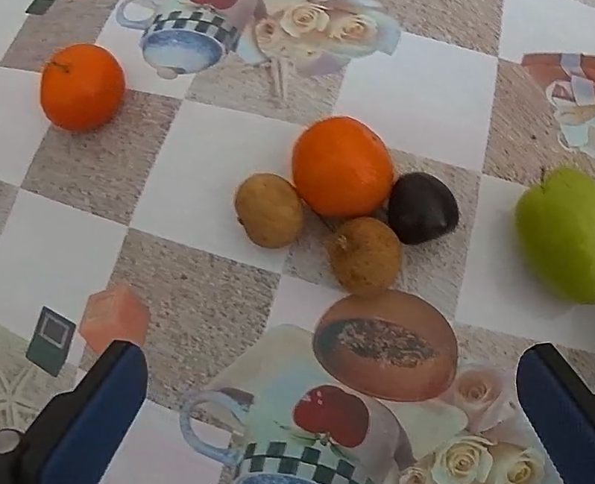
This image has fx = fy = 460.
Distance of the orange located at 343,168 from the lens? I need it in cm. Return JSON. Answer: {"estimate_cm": 15}
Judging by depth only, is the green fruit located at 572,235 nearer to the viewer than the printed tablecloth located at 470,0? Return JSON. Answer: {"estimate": true}
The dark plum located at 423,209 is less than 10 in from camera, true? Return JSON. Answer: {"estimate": true}
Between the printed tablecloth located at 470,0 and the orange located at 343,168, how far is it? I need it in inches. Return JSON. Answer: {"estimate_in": 5}
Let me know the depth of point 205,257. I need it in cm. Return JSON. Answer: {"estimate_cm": 17}
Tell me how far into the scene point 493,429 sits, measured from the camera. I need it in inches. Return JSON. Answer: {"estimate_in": 6}
